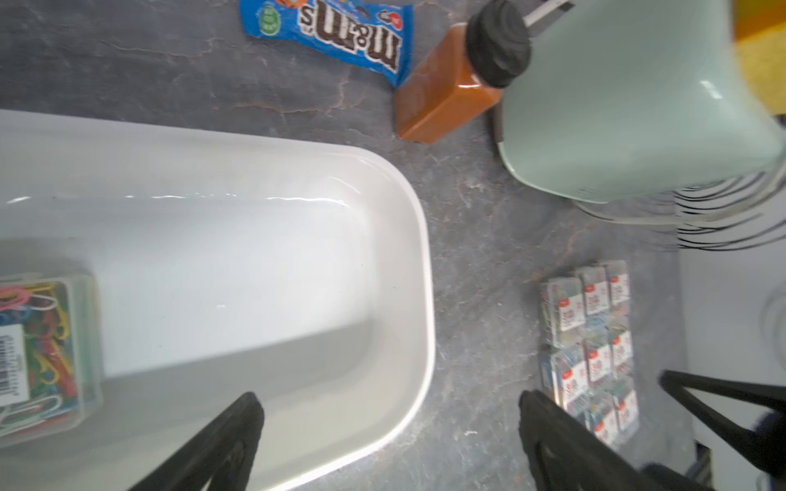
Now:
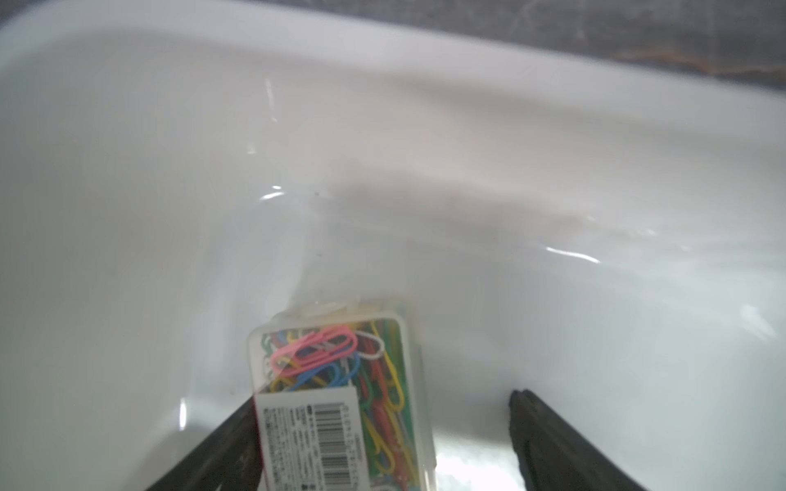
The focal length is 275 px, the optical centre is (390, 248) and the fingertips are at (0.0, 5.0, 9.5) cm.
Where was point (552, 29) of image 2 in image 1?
[195, 92]
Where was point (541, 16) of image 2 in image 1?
[186, 85]
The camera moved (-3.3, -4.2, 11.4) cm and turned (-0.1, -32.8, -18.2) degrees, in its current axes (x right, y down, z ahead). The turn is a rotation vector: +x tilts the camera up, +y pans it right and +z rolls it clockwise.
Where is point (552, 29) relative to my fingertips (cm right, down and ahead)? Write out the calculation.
Match in image 1: (195, 92)
Lens distortion: small
Corrected for the turn = (195, 92) rotated by (0.1, 32.8, 18.2) degrees = (422, 92)
Parallax in x = 422 - 552 = -130 px
Pixels from centre = 422 - 390 = 32 px
Depth = (focal length * move right - pixels from centre * move ahead) / parallax = (275 * (-3.3) - 32 * 11.4) / (-130) = (-907.5 - 364.8) / (-130) = -1272.3 / (-130) = 9.8 cm
Right of the camera: about 5.8 cm
Down from the camera: about -7.3 cm
Offset = (right, down, depth) - fingertips = (5.8, -7.3, 9.8) - (0.0, 5.0, 9.5) = (5.8, -12.3, 0.3) cm
If I closed now, would that point be between the fingertips? no
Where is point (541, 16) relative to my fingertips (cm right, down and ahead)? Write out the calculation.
Match in image 1: (186, 85)
Lens distortion: small
Corrected for the turn = (186, 85) rotated by (0.1, 32.8, 18.2) degrees = (418, 86)
Parallax in x = 418 - 541 = -123 px
Pixels from centre = 418 - 390 = 28 px
Depth = (focal length * move right - pixels from centre * move ahead) / parallax = (275 * (-3.3) - 28 * 11.4) / (-123) = (-907.5 - 319.2) / (-123) = -1226.7 / (-123) = 10.0 cm
Right of the camera: about 5.5 cm
Down from the camera: about -7.9 cm
Offset = (right, down, depth) - fingertips = (5.5, -7.9, 10.0) - (0.0, 5.0, 9.5) = (5.5, -12.9, 0.5) cm
If I closed now, would that point be between the fingertips? no
